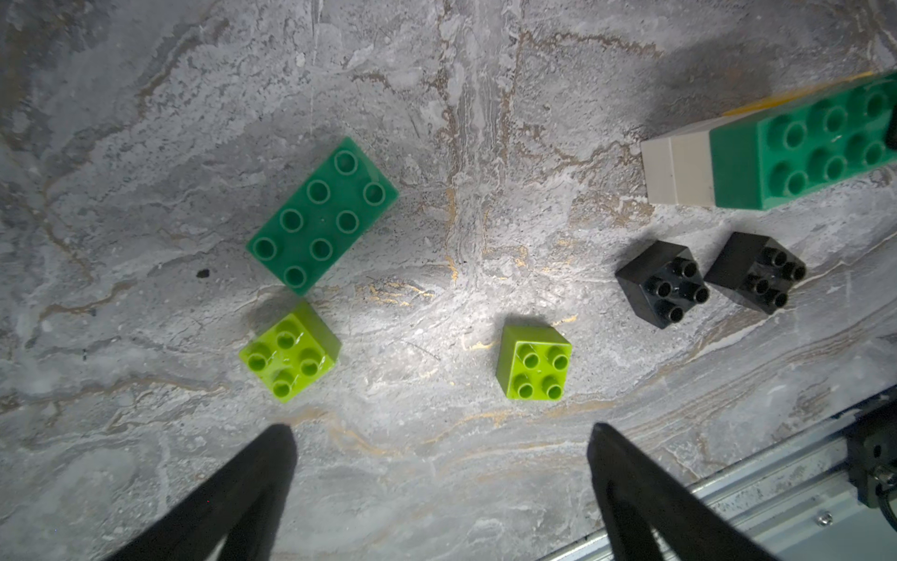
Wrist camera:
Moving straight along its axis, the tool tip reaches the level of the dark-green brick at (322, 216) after 69 millimeters.
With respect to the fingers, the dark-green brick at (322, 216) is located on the left.
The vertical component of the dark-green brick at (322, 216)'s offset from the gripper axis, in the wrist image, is 45 millimeters up.
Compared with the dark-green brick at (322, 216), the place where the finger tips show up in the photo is lower.
